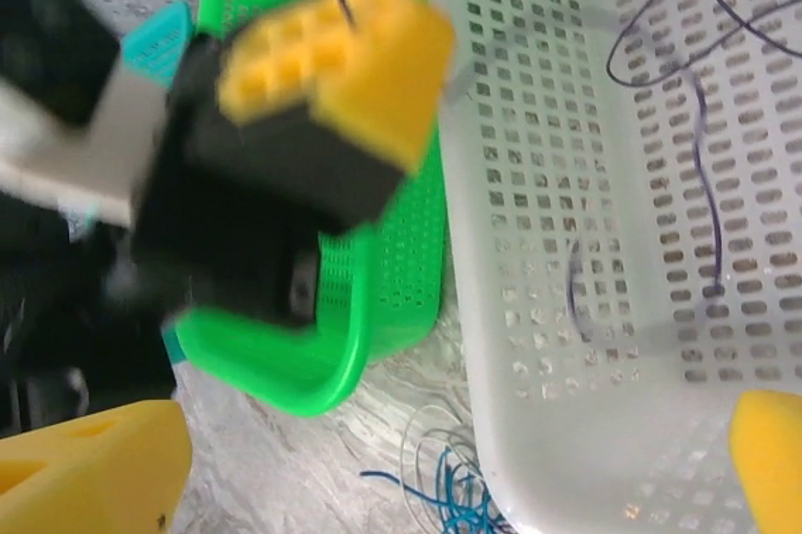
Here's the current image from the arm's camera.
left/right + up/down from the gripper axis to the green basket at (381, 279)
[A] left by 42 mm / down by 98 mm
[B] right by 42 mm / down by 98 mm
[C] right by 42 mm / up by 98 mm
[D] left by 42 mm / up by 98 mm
A
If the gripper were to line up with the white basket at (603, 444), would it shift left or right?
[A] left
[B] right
B
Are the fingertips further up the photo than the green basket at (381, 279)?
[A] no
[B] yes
A
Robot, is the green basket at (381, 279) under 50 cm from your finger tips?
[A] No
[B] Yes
B
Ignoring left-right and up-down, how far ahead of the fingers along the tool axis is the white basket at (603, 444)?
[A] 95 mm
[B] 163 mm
A
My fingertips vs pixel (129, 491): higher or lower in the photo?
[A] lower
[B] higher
B
